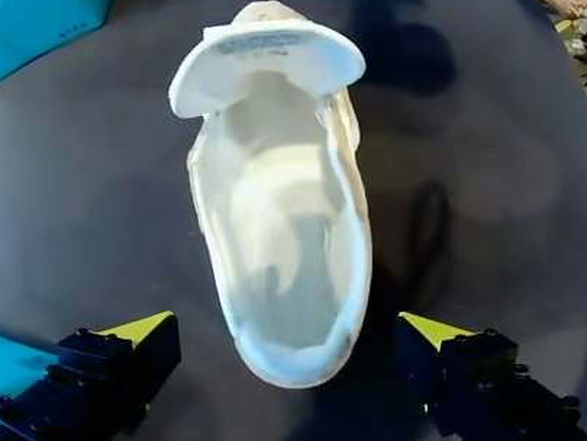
[request] Which one is less deep in the scene, the spot at pixel 147,119 or the spot at pixel 296,359?
[reply] the spot at pixel 296,359
[request] camera to the spot at pixel 490,74 distance pls
[reply] roughly 0.252 meters
[request] Using depth, how far is the spot at pixel 490,74 from the spot at pixel 399,154?
[reply] roughly 0.156 meters
[request] How much distance separates the camera from the spot at pixel 202,344?
[reply] roughly 0.239 meters
[request] Which one's nearer, the spot at pixel 77,254 or the spot at pixel 158,327?
[reply] the spot at pixel 158,327
[request] quick q: the spot at pixel 399,154 under 0.1 meters from the cam?
[reply] no
[request] Roughly how far is the spot at pixel 77,254 from the spot at pixel 158,327 in the actual scene?
[reply] roughly 0.241 meters
